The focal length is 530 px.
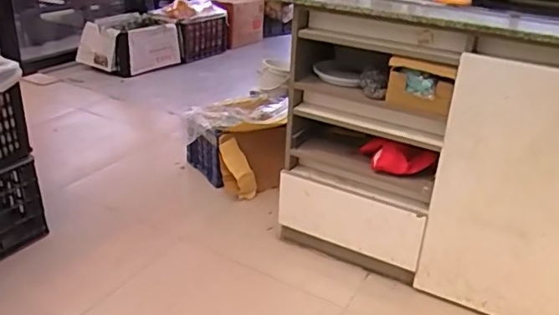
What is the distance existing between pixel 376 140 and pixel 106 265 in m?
0.867

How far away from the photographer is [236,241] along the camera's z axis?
68.72 inches

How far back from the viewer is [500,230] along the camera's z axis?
4.450ft

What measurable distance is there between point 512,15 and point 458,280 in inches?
29.81

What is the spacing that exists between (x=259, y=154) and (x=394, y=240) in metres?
0.621

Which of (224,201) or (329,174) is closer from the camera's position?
(329,174)

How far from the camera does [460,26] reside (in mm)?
1228

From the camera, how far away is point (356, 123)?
1.495m

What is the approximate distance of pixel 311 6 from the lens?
4.520ft

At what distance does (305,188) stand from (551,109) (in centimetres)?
72.3

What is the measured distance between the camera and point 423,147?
140.8cm

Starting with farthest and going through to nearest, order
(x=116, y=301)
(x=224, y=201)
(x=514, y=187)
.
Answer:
1. (x=224, y=201)
2. (x=116, y=301)
3. (x=514, y=187)

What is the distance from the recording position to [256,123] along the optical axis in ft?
6.462

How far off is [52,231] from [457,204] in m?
1.238

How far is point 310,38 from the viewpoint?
1.472 meters

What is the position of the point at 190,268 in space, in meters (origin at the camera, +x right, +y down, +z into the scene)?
(-0.268, 0.333, 1.602)

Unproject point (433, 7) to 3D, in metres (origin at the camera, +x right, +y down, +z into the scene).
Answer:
(0.428, -0.418, 1.485)

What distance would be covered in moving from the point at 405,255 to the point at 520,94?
560 millimetres

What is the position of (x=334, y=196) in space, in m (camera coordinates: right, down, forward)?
(0.164, 0.116, 1.593)

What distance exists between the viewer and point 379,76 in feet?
4.632

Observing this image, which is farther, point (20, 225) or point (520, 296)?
point (20, 225)

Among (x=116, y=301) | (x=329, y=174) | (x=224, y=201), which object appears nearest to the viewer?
(x=116, y=301)
